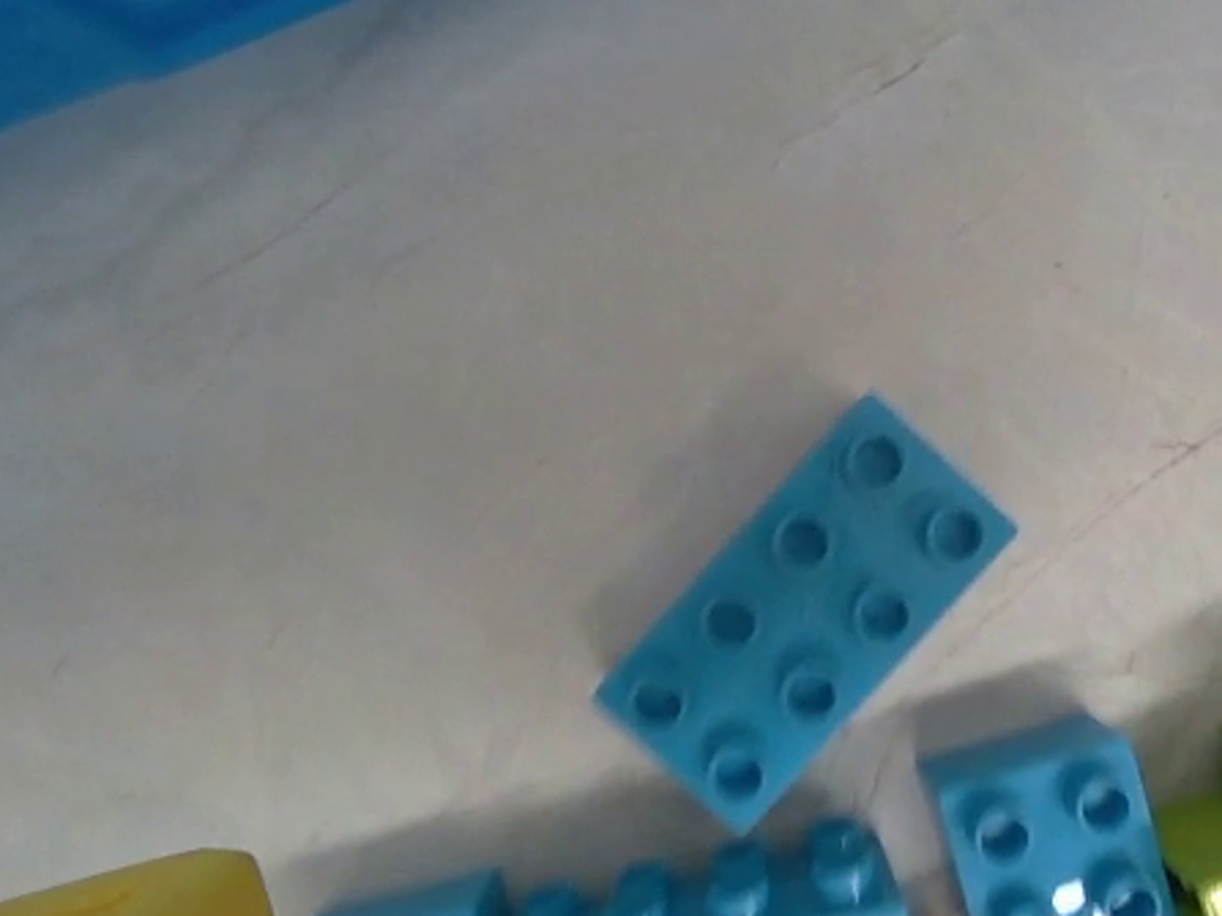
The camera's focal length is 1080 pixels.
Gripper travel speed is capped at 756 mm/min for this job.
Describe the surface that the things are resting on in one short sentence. They rest on a pale, greyish-beige surface with faint thin reddish-brown lines.
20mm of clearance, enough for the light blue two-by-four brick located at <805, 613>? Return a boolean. false
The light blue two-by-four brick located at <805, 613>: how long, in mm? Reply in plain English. Best guess, 63mm.
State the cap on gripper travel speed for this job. 756 mm/min
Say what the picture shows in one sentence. A light blue toy brick with eight studs lies on a pale surface, with more light blue bricks and parts of yellow, lime green and darker blue objects around the edges.
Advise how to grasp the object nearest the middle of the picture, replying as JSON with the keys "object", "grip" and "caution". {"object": "light blue toy brick with eight studs", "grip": "close the jaws across its two long sides, near the middle", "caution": "avoid bumping the blue pieces close to its lower end"}
